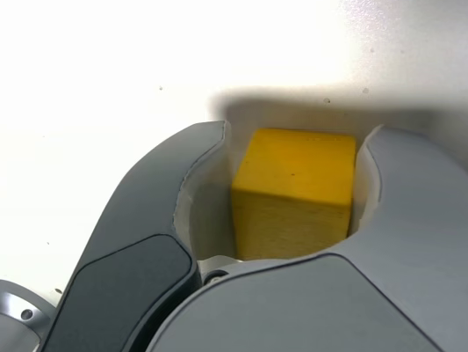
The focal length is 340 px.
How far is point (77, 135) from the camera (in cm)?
19.0
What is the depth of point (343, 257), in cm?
6.2
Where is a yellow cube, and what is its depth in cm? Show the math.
Location: (293, 181)
Endpoints: (231, 192), (351, 201)
Span in pixels = √((351 - 231)² + (201 - 192)²) = 120 px
Physical span ≈ 3.8 cm
Distance from the camera = focal length × physical span / span in pixels = 340 × 3.8 / 120 = 10.8 cm
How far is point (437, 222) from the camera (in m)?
0.066
